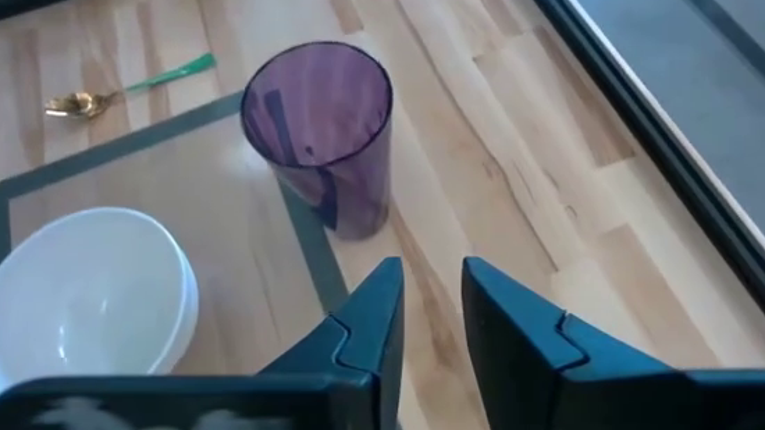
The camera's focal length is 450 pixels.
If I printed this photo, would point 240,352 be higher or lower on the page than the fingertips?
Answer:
Lower
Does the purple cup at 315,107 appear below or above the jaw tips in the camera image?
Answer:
Above
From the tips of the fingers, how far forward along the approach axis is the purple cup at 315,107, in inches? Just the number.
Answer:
8.7
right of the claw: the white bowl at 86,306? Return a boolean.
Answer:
False
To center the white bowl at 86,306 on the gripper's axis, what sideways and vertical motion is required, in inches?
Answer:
left by 10.1, down by 5.7
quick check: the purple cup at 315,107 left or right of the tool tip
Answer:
left
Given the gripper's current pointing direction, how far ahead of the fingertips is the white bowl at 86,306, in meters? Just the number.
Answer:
0.208
